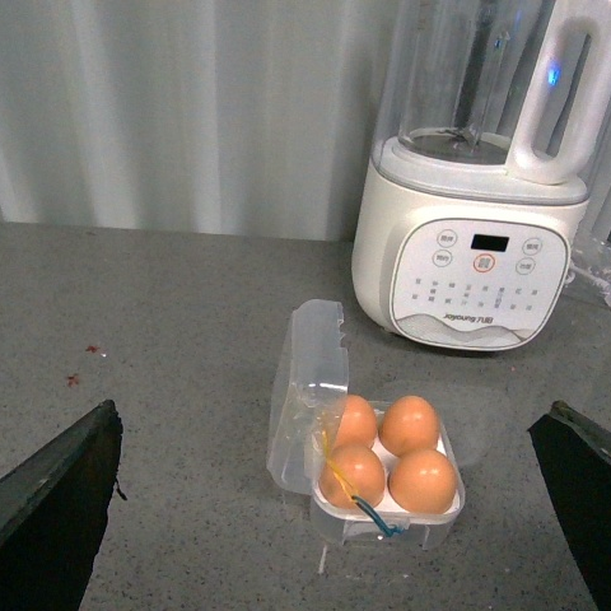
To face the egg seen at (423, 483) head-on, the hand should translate 7.9 centimetres right and 17.8 centimetres down.
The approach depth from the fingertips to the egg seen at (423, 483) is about 14.1 centimetres.
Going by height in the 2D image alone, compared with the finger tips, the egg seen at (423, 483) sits lower.
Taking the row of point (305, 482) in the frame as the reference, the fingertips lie above it.
